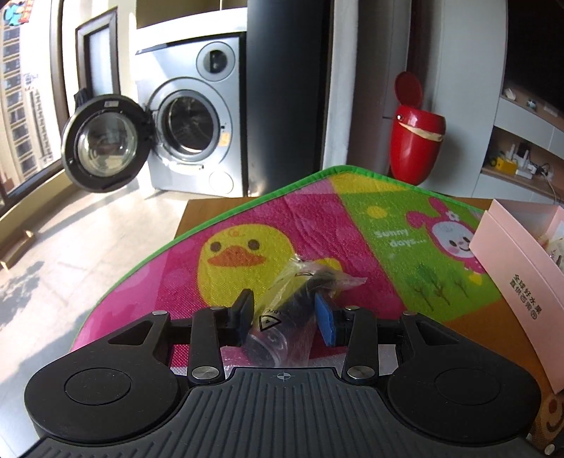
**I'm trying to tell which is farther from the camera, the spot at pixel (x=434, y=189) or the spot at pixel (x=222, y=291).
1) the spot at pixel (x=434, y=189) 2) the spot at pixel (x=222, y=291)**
1

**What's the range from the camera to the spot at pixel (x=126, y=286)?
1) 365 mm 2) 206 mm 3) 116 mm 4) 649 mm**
2

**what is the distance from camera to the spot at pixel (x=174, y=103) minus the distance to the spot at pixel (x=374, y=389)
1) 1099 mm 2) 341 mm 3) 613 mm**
1

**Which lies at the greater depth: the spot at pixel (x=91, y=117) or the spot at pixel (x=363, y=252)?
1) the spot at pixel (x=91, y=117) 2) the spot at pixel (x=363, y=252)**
1

